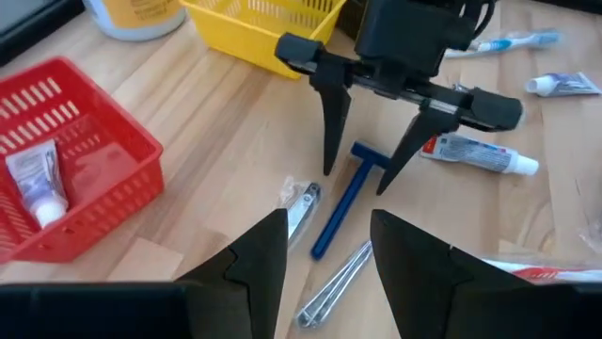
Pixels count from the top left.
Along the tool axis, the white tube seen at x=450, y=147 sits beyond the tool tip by 7 inches.
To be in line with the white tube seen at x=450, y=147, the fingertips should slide 5 inches right.
